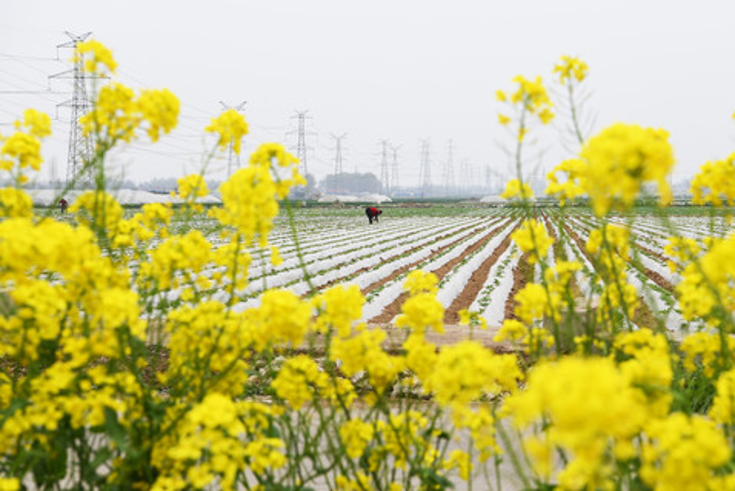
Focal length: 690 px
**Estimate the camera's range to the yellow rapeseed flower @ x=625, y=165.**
Looks like 0.419 metres.

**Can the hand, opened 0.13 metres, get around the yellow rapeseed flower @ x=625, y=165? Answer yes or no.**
Yes

